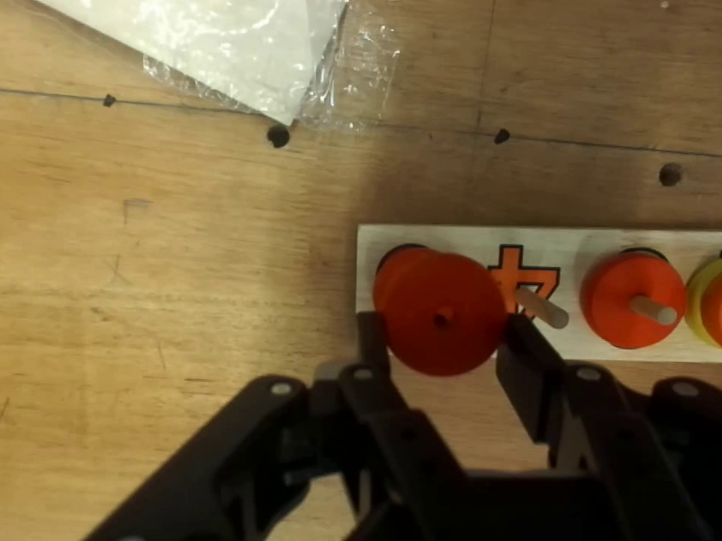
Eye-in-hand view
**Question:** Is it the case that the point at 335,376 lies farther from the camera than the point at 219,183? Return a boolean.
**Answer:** False

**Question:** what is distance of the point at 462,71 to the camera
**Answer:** 21.9 centimetres

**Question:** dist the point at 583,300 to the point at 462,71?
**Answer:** 10.4 centimetres

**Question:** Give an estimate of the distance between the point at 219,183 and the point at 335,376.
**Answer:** 12.3 centimetres

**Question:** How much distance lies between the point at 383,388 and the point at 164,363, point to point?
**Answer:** 15.0 centimetres

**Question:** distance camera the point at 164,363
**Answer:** 23.9 centimetres

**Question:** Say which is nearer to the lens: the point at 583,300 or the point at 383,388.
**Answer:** The point at 383,388

